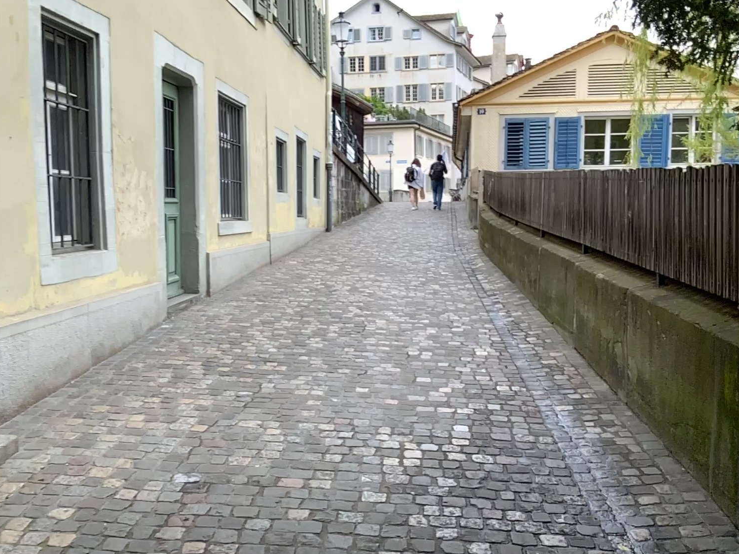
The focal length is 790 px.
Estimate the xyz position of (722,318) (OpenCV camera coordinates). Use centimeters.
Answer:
(148, 18, 332)

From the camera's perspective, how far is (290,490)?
134 inches

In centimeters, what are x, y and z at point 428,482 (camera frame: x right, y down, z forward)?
(26, 91, 351)

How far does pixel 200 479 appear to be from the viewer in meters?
3.47

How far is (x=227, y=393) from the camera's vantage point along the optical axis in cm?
476

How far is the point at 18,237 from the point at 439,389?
2.58 m

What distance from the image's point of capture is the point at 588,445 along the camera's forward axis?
3.99m

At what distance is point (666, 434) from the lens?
3.92 metres

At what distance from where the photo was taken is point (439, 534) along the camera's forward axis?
3023mm

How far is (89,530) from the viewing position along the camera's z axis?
2949 mm

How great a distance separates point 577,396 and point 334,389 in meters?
1.48

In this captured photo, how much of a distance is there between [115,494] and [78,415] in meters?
1.07

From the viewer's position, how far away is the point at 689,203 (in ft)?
12.4

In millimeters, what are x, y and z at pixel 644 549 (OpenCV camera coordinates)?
(1015, 1008, 2918)

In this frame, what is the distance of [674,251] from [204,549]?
270 cm

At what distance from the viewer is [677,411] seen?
3704 mm
